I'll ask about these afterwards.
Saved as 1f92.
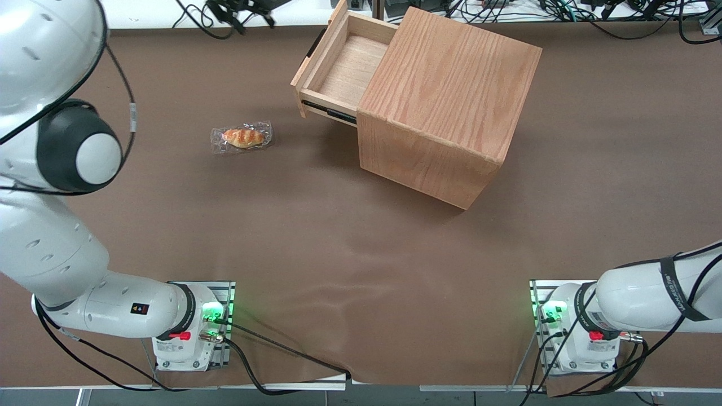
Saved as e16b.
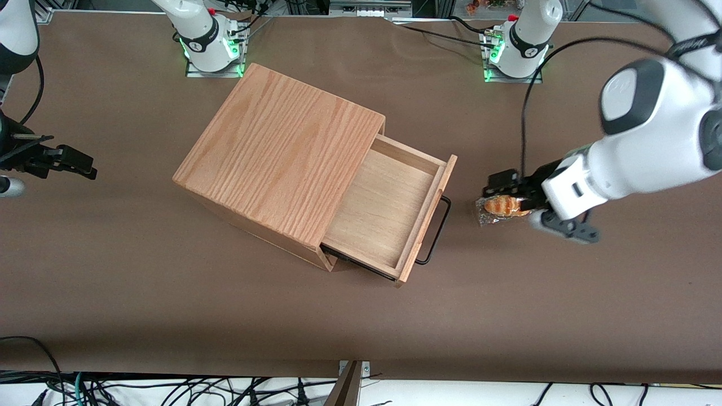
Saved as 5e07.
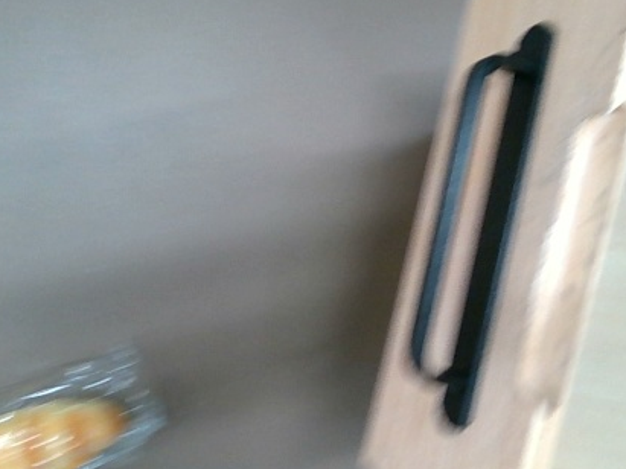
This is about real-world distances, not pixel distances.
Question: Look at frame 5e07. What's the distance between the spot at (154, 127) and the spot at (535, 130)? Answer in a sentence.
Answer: The spot at (535, 130) lies at a distance from the spot at (154, 127) of about 0.294 m.

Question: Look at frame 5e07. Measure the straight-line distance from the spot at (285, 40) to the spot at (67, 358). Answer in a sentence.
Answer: Going straight from the spot at (285, 40) to the spot at (67, 358) covers 0.305 m.

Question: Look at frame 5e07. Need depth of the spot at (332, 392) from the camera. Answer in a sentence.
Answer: The camera sees the spot at (332, 392) at a depth of 0.528 m.

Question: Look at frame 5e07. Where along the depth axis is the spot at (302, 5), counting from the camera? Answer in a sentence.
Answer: The estimated depth of the spot at (302, 5) from the camera is 0.495 m.

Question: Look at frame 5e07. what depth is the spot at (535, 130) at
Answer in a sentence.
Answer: The estimated depth of the spot at (535, 130) from the camera is 0.283 m.

